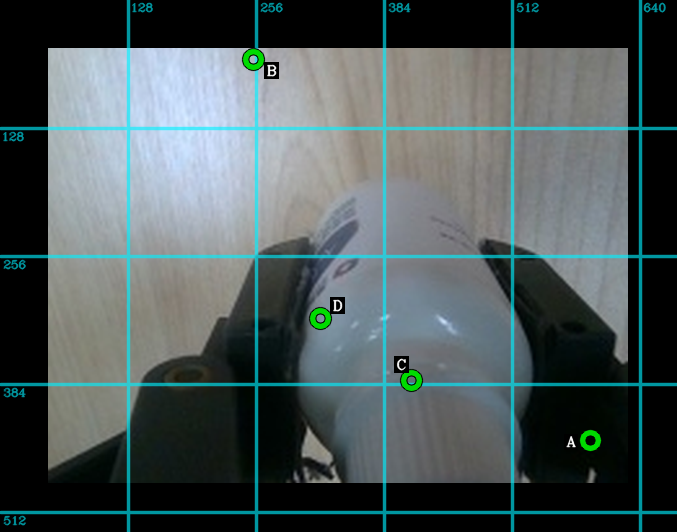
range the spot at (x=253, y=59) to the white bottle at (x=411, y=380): 102 millimeters
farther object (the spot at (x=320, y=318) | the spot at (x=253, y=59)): the spot at (x=253, y=59)
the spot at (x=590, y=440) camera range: 77 millimeters
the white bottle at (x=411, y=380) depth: 66 millimeters
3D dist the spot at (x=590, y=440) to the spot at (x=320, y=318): 41 millimeters
